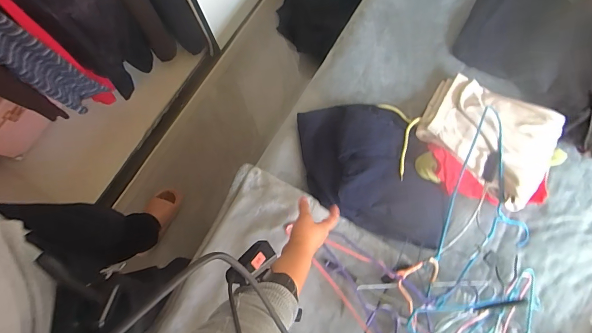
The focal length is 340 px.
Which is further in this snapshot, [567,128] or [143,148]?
[143,148]

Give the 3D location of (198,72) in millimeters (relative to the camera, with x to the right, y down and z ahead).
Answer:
(-367, -354, 1274)

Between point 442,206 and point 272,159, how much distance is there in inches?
15.59

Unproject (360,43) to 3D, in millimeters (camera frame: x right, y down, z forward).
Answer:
(167, -320, 881)

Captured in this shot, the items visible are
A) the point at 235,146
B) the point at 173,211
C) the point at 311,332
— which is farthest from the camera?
the point at 235,146

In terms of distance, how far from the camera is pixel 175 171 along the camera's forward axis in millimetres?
1380

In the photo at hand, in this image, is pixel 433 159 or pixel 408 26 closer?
pixel 433 159

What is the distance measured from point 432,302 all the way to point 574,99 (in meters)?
0.555

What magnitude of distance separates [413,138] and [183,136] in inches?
37.66

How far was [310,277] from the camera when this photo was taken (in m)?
0.695

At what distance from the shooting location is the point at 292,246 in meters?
0.509

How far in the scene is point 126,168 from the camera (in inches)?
49.44

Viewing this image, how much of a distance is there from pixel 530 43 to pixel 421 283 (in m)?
0.628

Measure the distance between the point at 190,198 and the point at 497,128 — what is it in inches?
42.46

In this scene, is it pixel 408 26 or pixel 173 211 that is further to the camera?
pixel 173 211

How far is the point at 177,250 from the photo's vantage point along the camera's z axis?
4.085 ft

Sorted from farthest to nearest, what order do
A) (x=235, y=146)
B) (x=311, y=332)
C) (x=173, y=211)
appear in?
(x=235, y=146) → (x=173, y=211) → (x=311, y=332)

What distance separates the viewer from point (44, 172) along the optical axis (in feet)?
3.984

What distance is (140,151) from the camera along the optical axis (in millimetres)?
1271

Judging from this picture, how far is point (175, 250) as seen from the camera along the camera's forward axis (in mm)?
1247

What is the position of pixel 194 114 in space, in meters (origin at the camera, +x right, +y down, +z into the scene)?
(-0.418, -0.211, 1.393)

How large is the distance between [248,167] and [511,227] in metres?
0.616

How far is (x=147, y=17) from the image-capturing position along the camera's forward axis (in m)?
1.109
